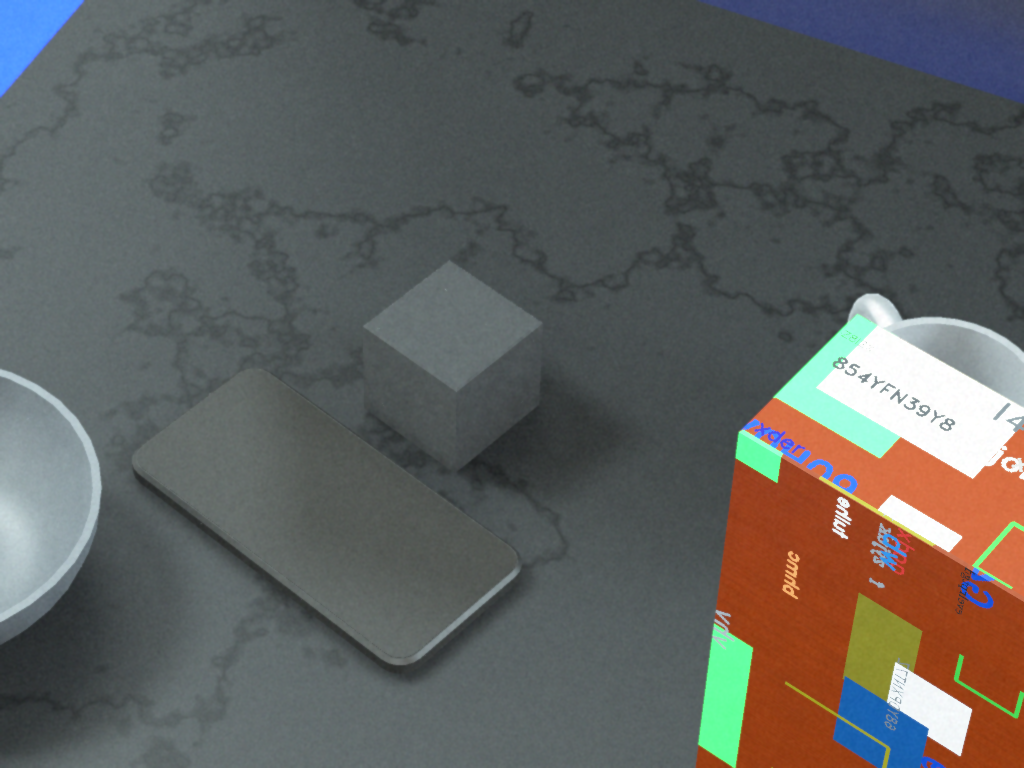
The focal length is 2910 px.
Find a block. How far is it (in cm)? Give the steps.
Pixel: (452, 365)
Edges: (401, 434), (500, 295)
Size in the image = sqrt((500 - 401)^2 + (434 - 295)^2) = 171 px
Physical size ≈ 6.5 cm
Distance from the camera = focal length * physical size / size in the image = 2910 * 6.5 / 171 = 110.6 cm
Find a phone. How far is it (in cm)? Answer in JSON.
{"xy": [328, 519], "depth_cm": 106.6}
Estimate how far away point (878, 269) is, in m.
1.17
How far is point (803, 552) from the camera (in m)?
0.76
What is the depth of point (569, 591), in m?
1.06
